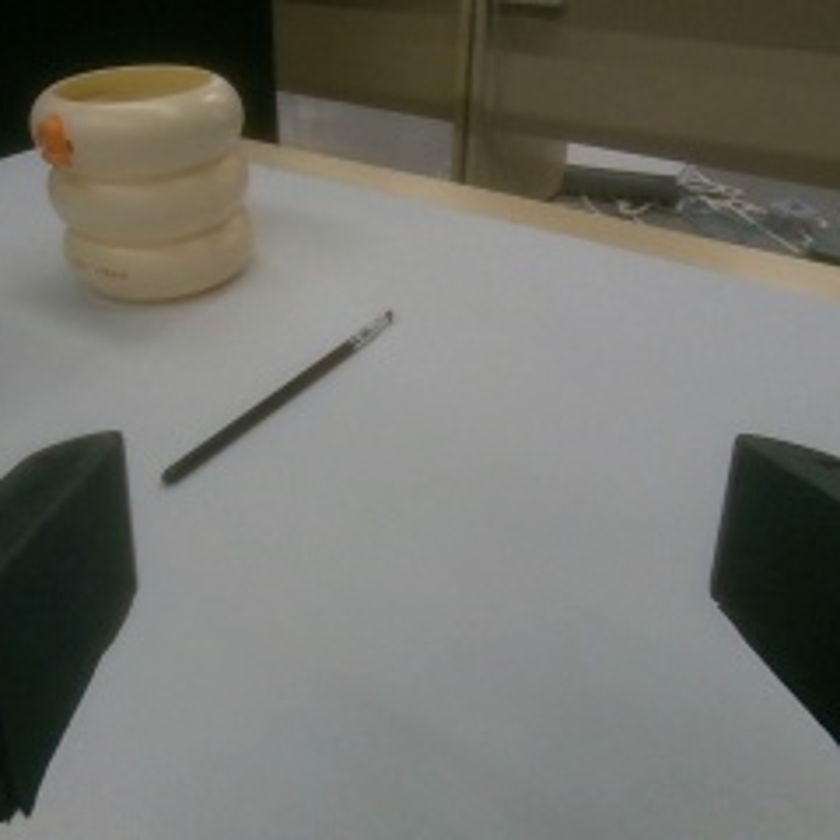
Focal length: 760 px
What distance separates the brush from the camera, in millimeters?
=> The camera is 323 millimeters from the brush.
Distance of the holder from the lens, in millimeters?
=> It's about 362 millimeters away.
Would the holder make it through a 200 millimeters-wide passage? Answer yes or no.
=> yes
